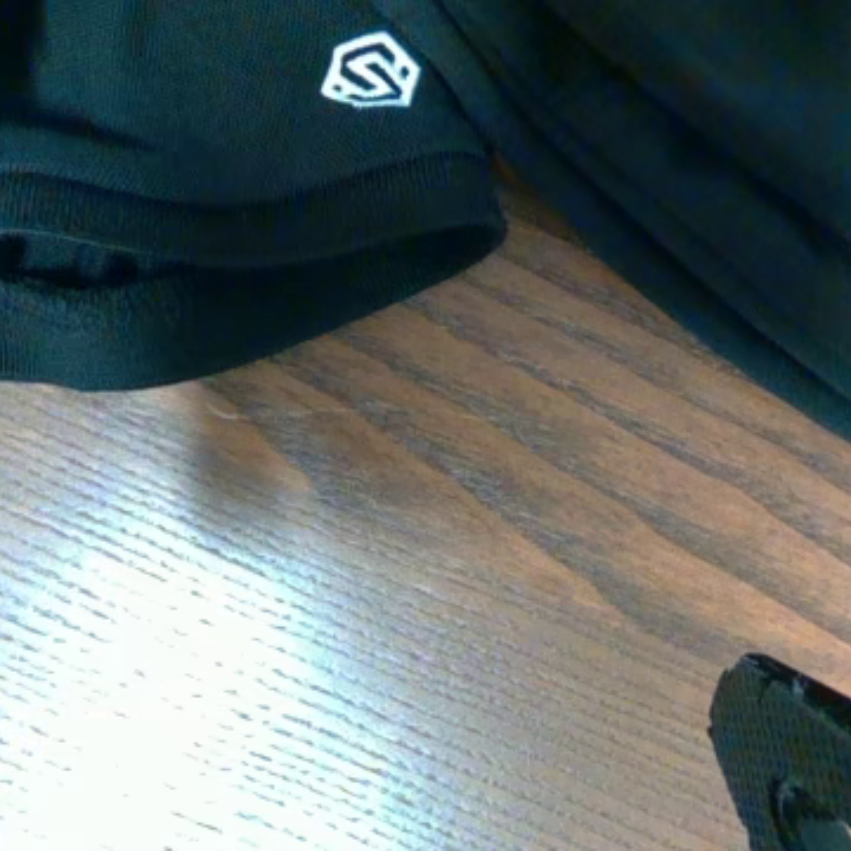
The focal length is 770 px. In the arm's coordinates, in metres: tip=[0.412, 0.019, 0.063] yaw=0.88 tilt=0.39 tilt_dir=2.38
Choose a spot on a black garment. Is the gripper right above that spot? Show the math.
Black garment: pixel (826, 166)
Spot straight below the gripper: (341, 560)
Gap right in the picture ≈ 0.099 m
Gap up in the picture ≈ 0.084 m
Picture right, in the arm's axes = (cos(yaw), sin(yaw)) = (cos(0.88), sin(0.88)) = (0.637, 0.771)
Picture up, in the arm's axes = (-sin(yaw), cos(yaw)) = (-0.771, 0.637)
Move = gap right · picture right + gap up · picture up = 0.099 · (0.637, 0.771) + 0.084 · (-0.771, 0.637) = (-0.002, 0.130) m
Goal = tip + move = (0.412, 0.019) + (-0.002, 0.130) = (0.410, 0.149) m
Distance to move = √((-0.002)² + 0.130²) = 0.130 m
Lined up (within 0.02 m)? 0.130 ≥ 0.02, so no
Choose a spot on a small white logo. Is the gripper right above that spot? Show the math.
Small white logo: pixel (374, 72)
Spot straight below the gripper: (341, 560)
Gap right in the picture ≈ 0.006 m
Gap up in the picture ≈ 0.098 m
Picture right, in the arm's axes = (cos(yaw), sin(yaw)) = (cos(0.88), sin(0.88)) = (0.637, 0.771)
Picture up, in the arm's axes = (-sin(yaw), cos(yaw)) = (-0.771, 0.637)
Move = gap right · picture right + gap up · picture up = 0.006 · (0.637, 0.771) + 0.098 · (-0.771, 0.637) = (-0.072, 0.067) m
Goal = tip + move = (0.412, 0.019) + (-0.072, 0.067) = (0.340, 0.086) m
Distance to move = √((-0.072)² + 0.067²) = 0.098 m
Lined up (within 0.02 m)? 0.098 ≥ 0.02, so no
